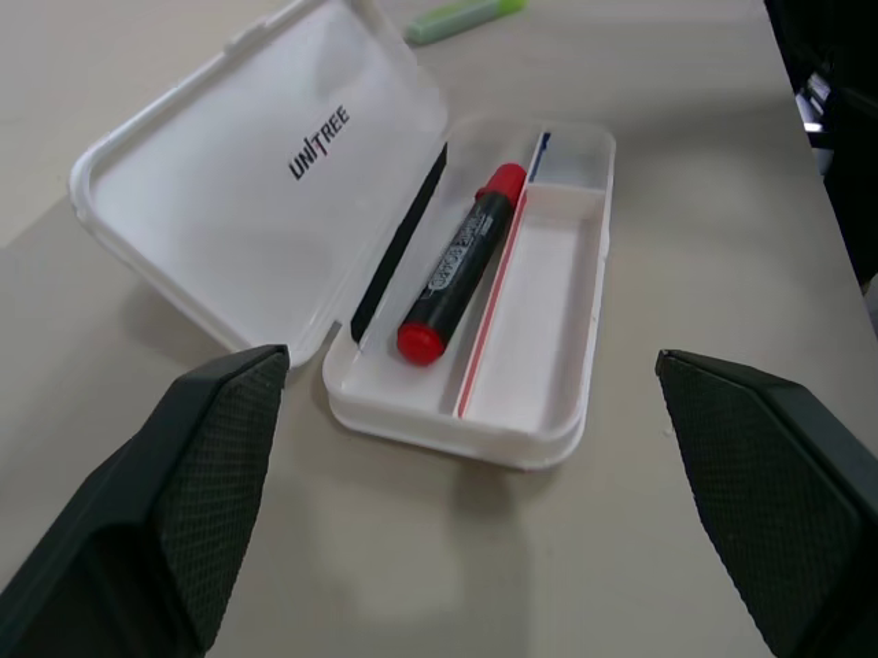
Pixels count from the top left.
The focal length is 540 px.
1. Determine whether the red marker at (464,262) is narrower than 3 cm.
yes
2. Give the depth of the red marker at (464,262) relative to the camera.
The camera is 0.216 m from the red marker at (464,262).
